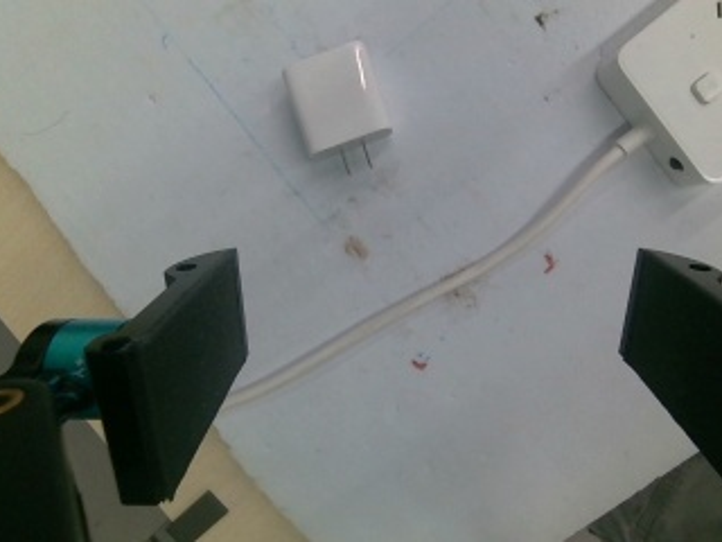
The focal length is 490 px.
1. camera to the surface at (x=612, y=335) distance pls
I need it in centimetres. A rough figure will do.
Roughly 28 cm.
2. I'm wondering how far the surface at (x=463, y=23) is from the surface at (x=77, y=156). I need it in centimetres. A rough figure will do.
Roughly 25 cm in a straight line.
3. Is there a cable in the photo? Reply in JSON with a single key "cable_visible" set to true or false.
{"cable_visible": true}
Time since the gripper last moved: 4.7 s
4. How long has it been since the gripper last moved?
It has been 4.7 s since the gripper last moved.
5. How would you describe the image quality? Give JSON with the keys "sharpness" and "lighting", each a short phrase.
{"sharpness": "slightly soft and grainy", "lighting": "fairly dim and cool-toned"}
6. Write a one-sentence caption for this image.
A robot gripper's dark jaws frame a small white plug and a pale cable on a marked, light-coloured surface.
